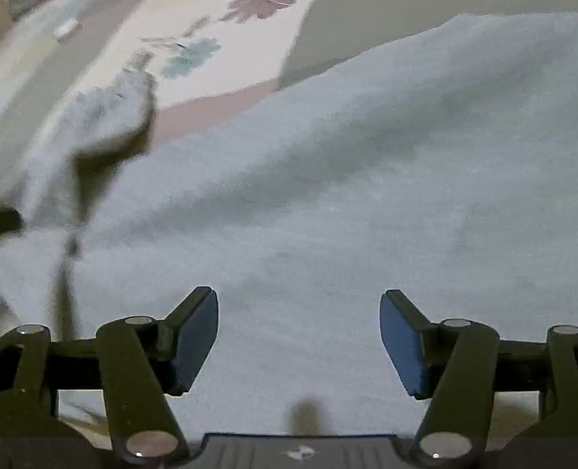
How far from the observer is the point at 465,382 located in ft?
0.243

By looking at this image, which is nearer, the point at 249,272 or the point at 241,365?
the point at 241,365

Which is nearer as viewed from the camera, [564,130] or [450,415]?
[450,415]

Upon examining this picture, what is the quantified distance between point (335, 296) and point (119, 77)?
43.4cm

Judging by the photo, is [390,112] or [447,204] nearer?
[447,204]

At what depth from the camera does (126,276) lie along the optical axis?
30.0cm

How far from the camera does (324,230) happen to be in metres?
0.253

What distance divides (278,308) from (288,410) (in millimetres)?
52

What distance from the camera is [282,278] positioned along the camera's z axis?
0.248 metres

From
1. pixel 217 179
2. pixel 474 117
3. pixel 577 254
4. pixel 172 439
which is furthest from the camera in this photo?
pixel 217 179

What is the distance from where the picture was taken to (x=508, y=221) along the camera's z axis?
0.667 ft

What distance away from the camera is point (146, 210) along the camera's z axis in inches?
12.72

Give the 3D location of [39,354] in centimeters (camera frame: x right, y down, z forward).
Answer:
(-4.5, 2.2, 8.0)

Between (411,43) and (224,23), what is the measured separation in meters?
0.274

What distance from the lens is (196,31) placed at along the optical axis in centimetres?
52.6

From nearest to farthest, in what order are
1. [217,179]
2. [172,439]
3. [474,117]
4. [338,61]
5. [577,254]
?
[172,439] → [577,254] → [474,117] → [217,179] → [338,61]

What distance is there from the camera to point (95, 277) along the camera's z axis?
1.015 feet

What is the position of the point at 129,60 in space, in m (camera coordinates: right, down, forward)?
(-0.195, -0.208, 0.560)

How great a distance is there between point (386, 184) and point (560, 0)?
0.194 metres

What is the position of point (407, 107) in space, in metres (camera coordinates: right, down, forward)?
(0.067, -0.071, 0.270)

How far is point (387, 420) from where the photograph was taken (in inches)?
7.11

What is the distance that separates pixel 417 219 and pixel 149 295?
6.13 inches

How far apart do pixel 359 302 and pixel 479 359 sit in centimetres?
13.8
